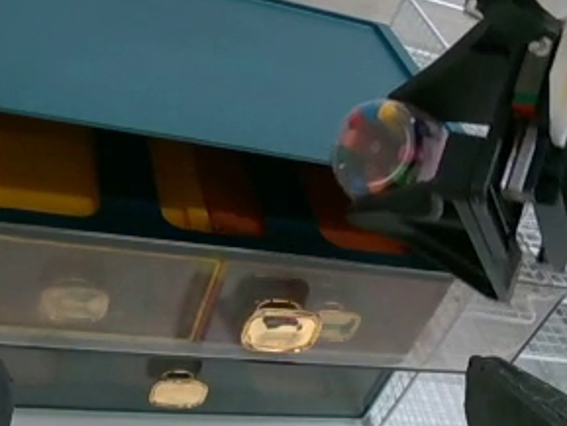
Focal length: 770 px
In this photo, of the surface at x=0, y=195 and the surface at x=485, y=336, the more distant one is the surface at x=485, y=336.
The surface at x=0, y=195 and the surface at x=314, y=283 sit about 0.199 m from each other.
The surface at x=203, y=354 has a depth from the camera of 0.510 m.
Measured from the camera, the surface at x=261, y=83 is 0.490 m away.
